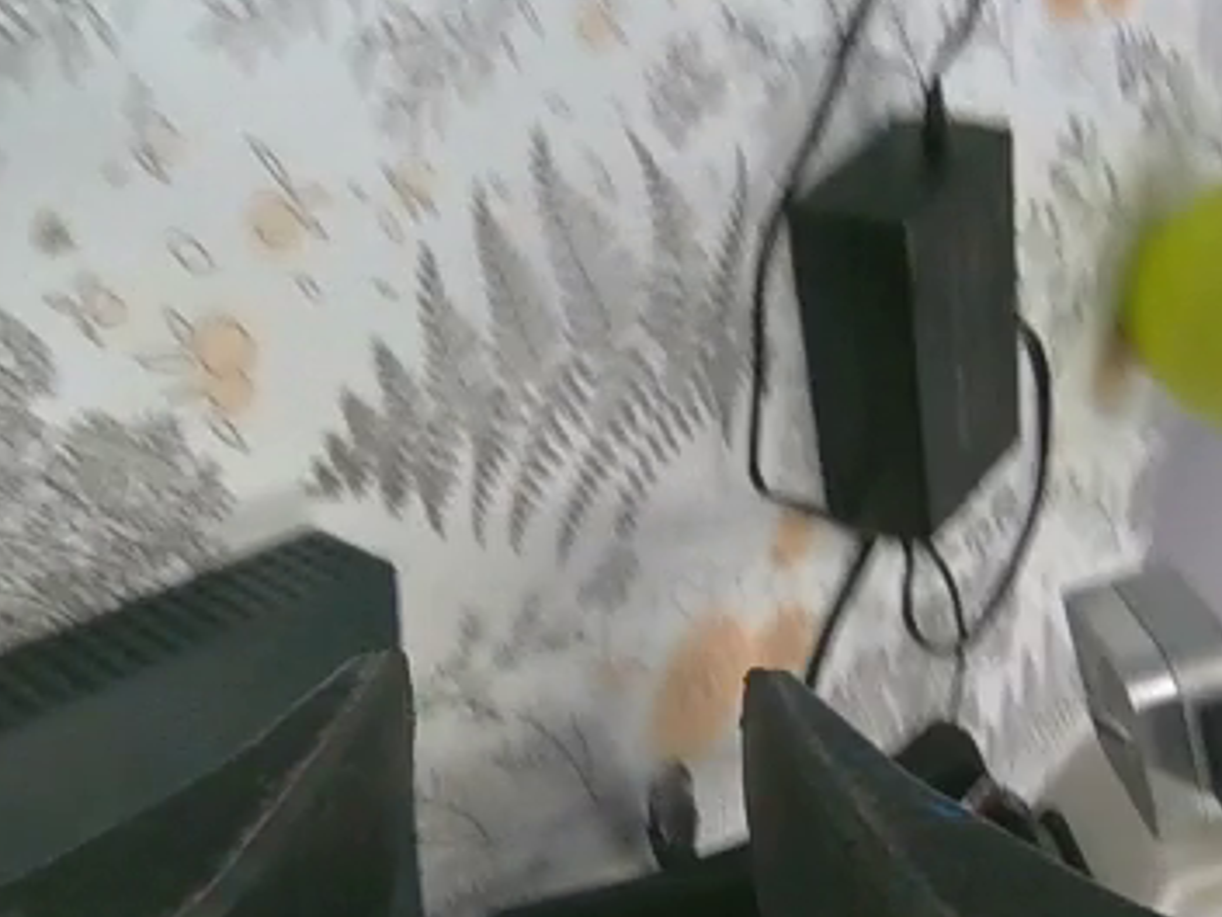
Physically, the black power adapter near (900, 241) is about 4.6 inches in length.
Looking at the floral cloth near (81, 116) and the black power adapter near (900, 241), the one further back is the black power adapter.
